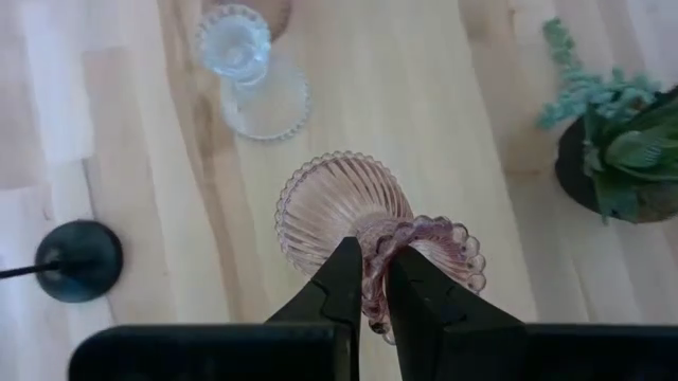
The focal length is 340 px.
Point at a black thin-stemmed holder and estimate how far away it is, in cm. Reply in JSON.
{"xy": [76, 270], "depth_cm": 27.5}
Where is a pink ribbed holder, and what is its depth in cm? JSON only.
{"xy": [342, 201], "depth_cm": 14.1}
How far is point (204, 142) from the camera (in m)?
0.304
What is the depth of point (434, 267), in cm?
8.3
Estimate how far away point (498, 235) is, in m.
0.261
